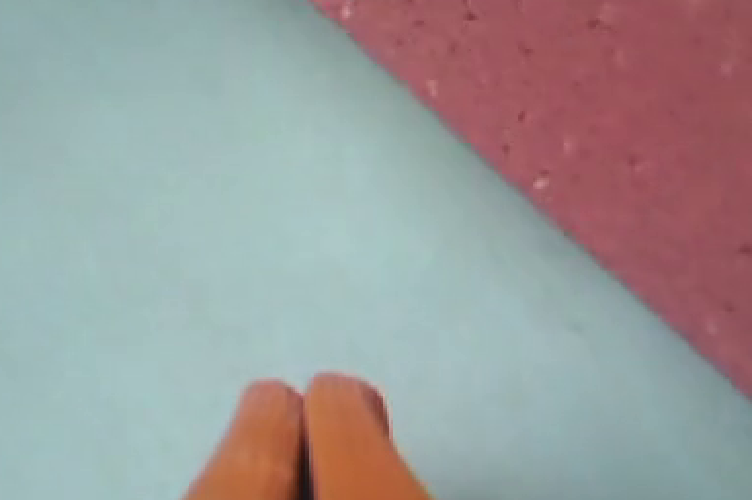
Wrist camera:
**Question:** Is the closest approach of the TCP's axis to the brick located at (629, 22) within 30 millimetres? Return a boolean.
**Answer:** False

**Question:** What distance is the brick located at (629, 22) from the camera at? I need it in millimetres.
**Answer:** 133 millimetres.

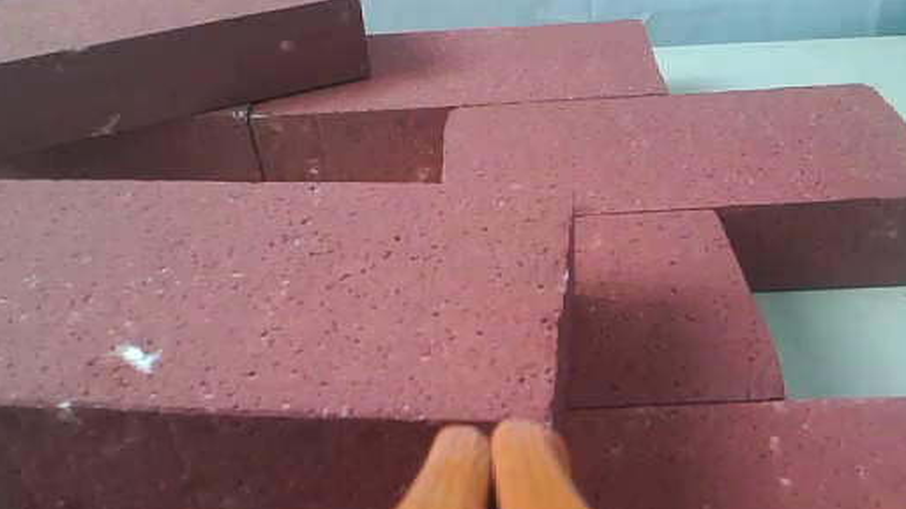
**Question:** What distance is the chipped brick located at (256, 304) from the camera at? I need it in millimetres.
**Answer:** 266 millimetres.

